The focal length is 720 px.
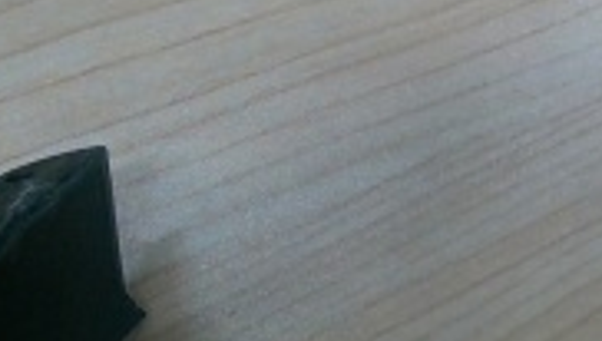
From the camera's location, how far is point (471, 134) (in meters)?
0.10

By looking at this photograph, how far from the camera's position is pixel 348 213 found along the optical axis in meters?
0.10

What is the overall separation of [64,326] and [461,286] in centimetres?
4.9

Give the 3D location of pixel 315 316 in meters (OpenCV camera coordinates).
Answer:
(0.002, 0.019, 0.097)

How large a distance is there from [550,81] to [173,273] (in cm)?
6.3

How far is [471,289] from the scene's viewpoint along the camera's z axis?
9.6 centimetres

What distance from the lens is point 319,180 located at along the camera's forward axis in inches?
4.13

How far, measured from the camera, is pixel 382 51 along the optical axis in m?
0.11

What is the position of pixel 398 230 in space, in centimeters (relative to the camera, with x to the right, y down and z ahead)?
(1.4, 0.8, 10.0)

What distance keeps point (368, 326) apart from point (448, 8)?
0.174 feet

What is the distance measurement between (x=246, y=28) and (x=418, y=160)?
0.04 meters

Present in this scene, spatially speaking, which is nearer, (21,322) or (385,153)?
(21,322)

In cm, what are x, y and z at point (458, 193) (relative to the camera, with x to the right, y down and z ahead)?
(2.3, 0.3, 10.2)

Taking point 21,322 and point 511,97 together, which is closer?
point 21,322

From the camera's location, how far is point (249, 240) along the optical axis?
10.2cm

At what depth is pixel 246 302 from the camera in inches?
3.89

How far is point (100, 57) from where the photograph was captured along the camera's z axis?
11.8 cm

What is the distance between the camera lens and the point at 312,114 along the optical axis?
11.0cm

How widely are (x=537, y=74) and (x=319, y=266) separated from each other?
0.148ft

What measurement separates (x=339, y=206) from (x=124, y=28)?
47 millimetres
